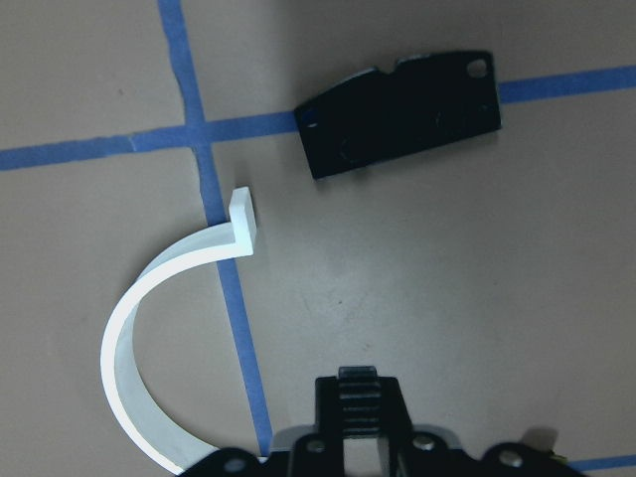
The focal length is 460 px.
Looking through the camera, the spot at (147, 208) is about 0.23 meters away.
Looking through the camera, the spot at (424, 225) is about 0.23 meters away.
Looking through the camera, the spot at (577, 188) is about 0.23 meters away.
Looking through the camera, the spot at (380, 93) is about 0.20 meters away.
Looking through the camera, the spot at (99, 338) is about 0.26 meters away.
Looking through the camera, the spot at (270, 433) is about 0.28 meters away.
From the lens, the spot at (159, 245) is about 0.24 meters away.
The direct distance between the spot at (424, 225) and the spot at (577, 188) works out to 0.08 meters.
